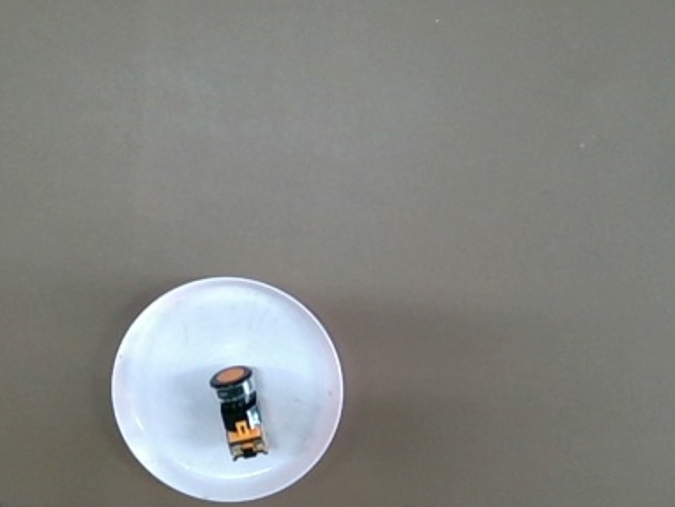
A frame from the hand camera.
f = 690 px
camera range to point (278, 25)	21.2in
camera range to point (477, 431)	22.9in
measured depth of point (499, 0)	21.8in
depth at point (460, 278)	22.4in
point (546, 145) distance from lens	22.3in
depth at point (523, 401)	22.9in
